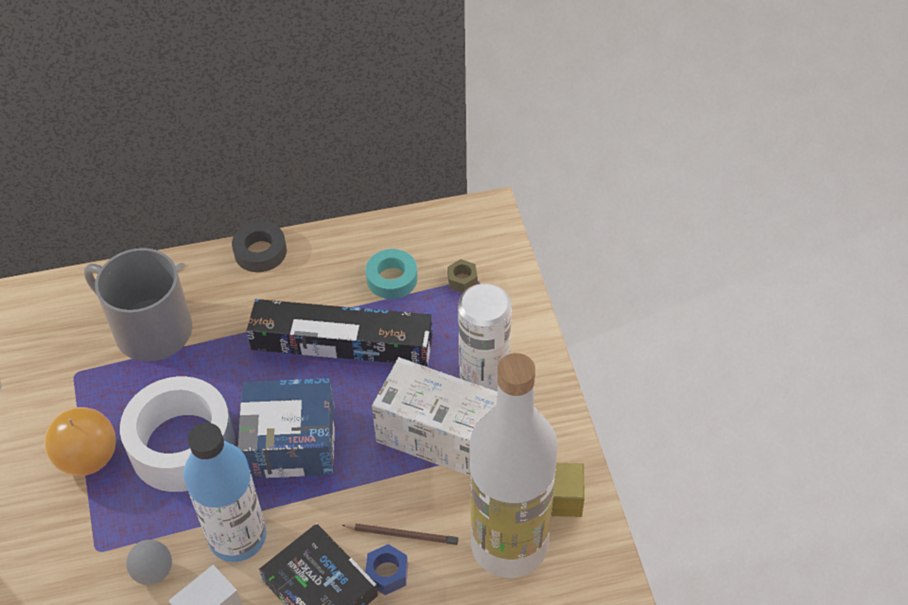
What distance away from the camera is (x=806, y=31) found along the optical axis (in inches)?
116.37

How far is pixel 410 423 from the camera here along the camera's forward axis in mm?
1256

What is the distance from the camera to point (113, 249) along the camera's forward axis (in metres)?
1.875

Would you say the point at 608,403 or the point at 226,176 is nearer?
the point at 226,176

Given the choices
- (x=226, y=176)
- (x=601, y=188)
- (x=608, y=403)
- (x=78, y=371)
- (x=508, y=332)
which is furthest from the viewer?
(x=601, y=188)

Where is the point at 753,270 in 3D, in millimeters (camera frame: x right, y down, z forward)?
(595, -63, 2528)

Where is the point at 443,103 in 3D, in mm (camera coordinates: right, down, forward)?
(-15, -281, 1795)

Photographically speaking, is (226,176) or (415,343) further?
(226,176)

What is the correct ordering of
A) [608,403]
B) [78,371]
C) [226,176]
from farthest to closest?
1. [608,403]
2. [226,176]
3. [78,371]

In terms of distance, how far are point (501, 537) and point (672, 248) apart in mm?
1500

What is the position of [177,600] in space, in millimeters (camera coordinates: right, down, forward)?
(-255, 275, 1174)

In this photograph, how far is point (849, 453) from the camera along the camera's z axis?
7.454 feet

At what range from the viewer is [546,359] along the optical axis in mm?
1376

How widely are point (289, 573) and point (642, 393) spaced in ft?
4.151

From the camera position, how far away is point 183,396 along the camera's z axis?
4.307 ft

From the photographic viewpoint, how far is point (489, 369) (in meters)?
1.303

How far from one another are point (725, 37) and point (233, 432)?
1.995 meters

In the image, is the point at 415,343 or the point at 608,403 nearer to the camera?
the point at 415,343

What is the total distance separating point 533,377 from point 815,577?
1.311 metres

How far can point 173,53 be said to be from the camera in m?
1.619

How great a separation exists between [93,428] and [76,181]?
594mm

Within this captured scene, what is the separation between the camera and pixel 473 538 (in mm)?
1210

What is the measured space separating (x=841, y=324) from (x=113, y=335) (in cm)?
154.5
